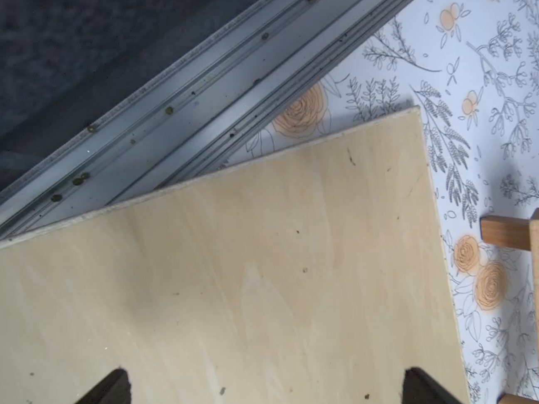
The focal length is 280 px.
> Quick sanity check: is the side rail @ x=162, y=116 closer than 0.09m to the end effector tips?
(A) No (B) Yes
(A)
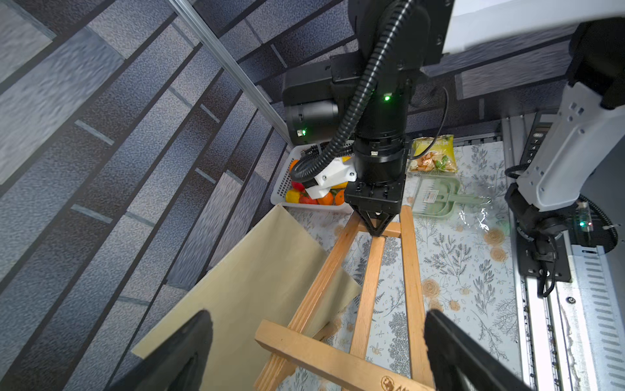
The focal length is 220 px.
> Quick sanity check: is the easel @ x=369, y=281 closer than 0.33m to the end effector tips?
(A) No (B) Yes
(B)
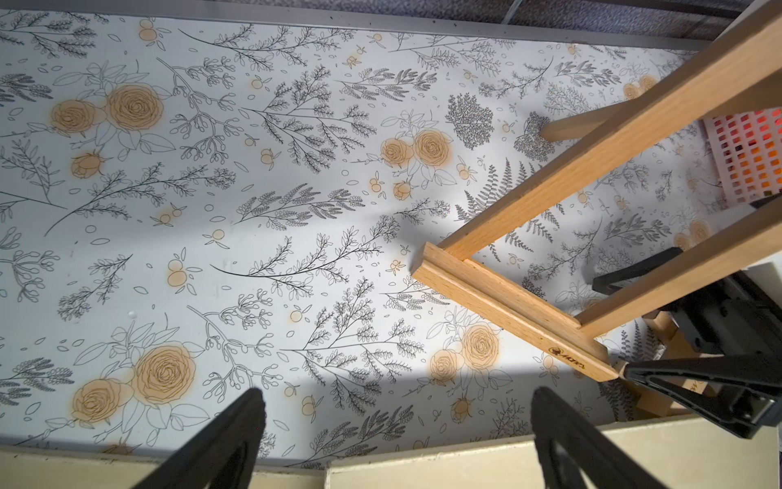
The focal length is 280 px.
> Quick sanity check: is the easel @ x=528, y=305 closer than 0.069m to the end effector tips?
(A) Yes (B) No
(B)
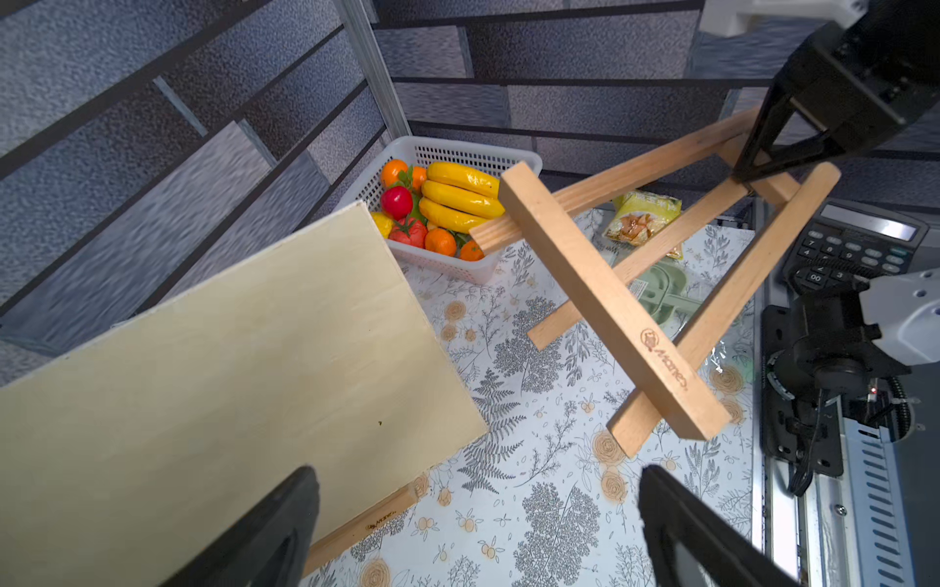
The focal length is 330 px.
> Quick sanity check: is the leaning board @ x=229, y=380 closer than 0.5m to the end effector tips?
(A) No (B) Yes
(B)
